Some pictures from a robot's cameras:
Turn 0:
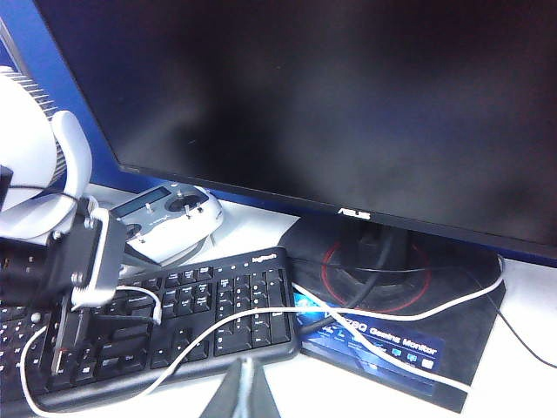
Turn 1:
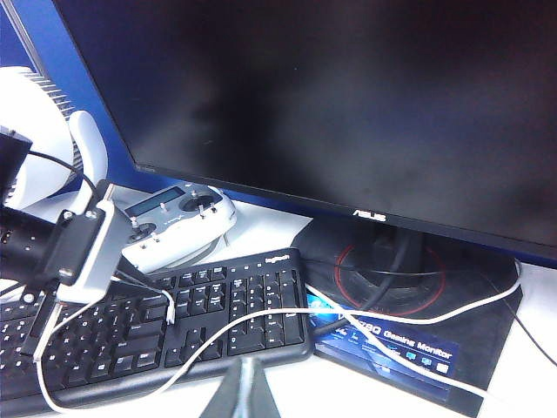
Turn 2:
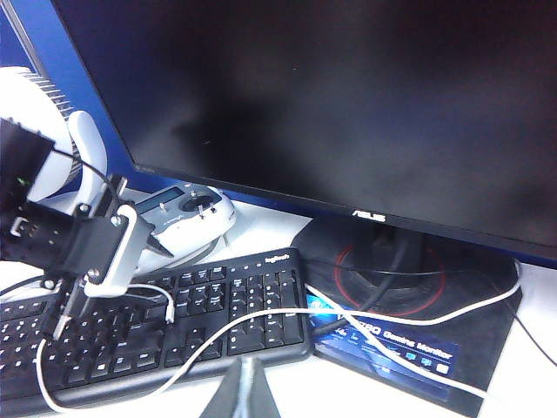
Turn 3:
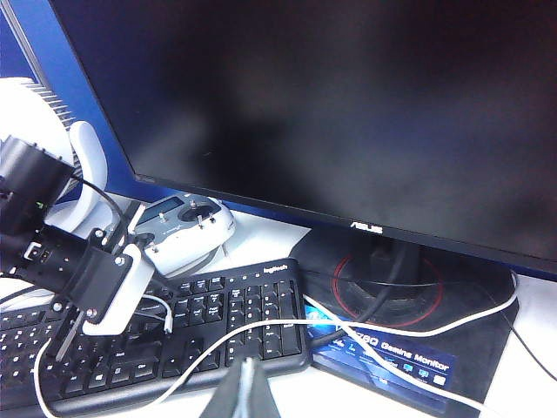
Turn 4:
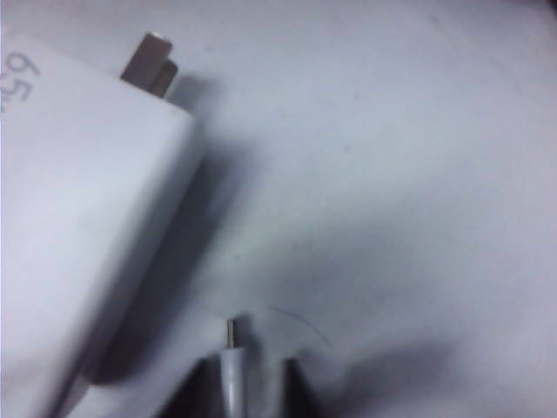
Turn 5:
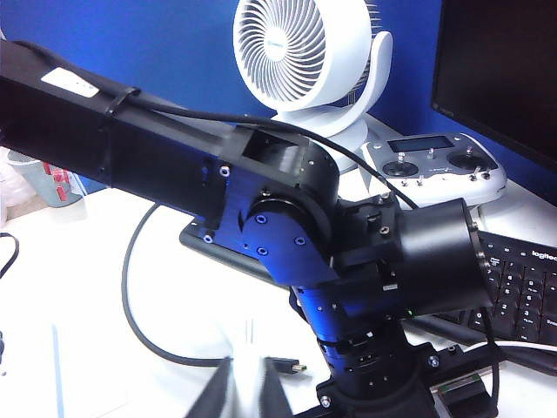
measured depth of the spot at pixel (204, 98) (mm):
759
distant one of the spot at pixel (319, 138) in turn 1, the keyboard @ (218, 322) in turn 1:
keyboard @ (218, 322) in turn 1
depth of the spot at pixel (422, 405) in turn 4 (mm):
112
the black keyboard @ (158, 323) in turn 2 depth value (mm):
433
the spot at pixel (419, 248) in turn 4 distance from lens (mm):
116
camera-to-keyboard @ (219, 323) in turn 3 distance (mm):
432
